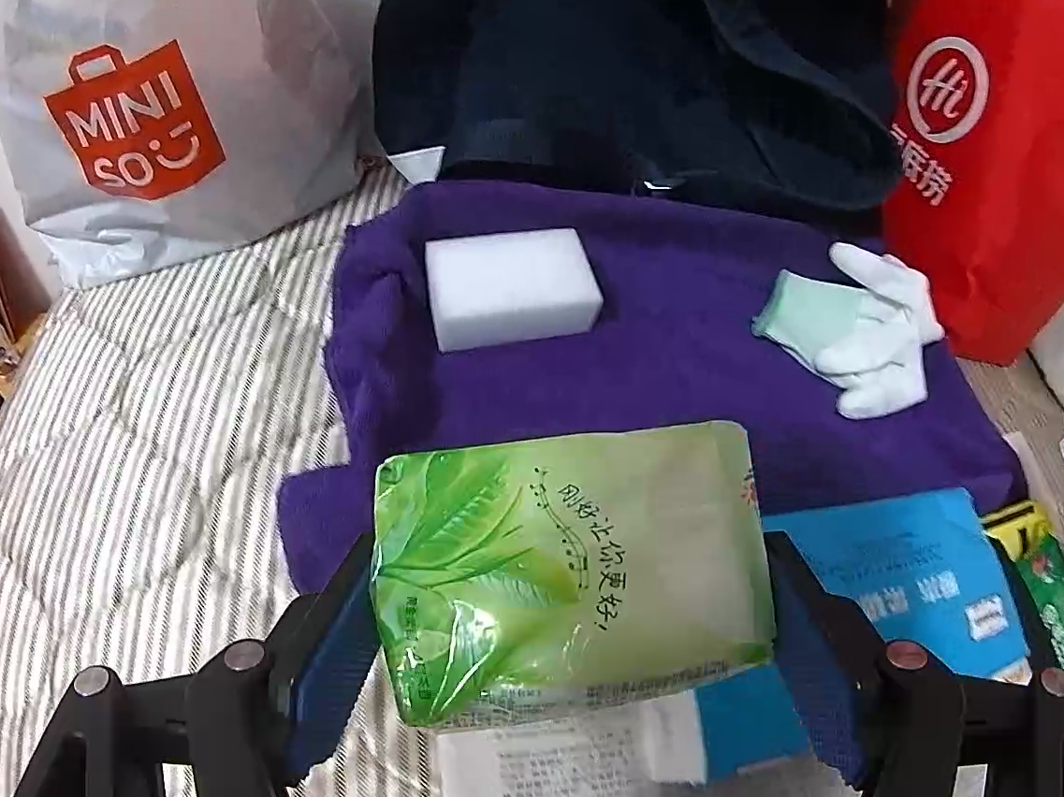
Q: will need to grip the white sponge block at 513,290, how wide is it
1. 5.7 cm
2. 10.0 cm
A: 1
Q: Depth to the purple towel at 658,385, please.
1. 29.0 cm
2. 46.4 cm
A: 1
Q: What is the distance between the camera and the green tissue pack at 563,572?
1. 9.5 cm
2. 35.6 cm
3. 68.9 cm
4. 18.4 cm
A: 1
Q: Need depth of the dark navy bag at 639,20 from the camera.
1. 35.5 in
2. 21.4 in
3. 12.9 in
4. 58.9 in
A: 3
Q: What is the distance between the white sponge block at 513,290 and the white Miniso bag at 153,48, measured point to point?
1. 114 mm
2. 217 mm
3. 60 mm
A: 2
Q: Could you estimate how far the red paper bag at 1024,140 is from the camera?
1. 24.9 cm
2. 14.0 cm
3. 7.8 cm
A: 1
